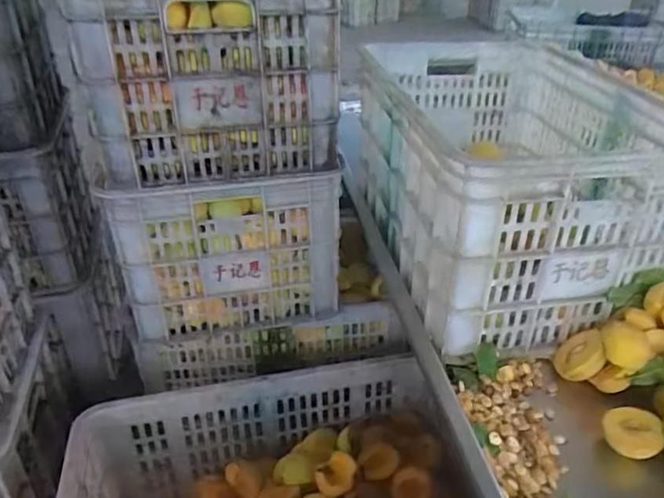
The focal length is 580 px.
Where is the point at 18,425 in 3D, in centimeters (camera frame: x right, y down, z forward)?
(-43.5, 24.5, 83.0)

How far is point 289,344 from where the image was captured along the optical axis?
1040 mm

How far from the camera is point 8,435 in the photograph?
77.5 cm

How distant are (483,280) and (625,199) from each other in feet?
0.576

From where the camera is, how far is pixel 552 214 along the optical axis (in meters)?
0.600

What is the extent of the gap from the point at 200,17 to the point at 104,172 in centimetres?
23.7

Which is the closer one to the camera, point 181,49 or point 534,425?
point 534,425

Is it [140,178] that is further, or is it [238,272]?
[238,272]

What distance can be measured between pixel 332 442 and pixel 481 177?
0.474 m

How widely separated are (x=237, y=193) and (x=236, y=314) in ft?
0.686

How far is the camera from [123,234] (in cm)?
81.1

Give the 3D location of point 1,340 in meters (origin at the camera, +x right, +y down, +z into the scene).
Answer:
(-0.459, 0.128, 0.833)

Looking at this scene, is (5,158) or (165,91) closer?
(165,91)

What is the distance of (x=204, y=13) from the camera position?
0.734 meters

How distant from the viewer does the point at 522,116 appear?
1.038m

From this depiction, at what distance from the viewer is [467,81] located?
97.7 cm

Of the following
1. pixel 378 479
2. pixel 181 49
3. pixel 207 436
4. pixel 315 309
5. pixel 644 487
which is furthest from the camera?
pixel 315 309

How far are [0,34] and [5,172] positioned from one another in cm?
20.3

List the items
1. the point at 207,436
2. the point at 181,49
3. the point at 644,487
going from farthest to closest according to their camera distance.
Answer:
1. the point at 207,436
2. the point at 181,49
3. the point at 644,487

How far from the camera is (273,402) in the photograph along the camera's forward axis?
2.821ft

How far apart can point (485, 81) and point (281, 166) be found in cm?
42.6

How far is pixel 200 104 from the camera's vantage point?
76.5cm

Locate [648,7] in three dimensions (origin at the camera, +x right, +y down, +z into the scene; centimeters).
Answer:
(127.0, -97.1, 223.7)
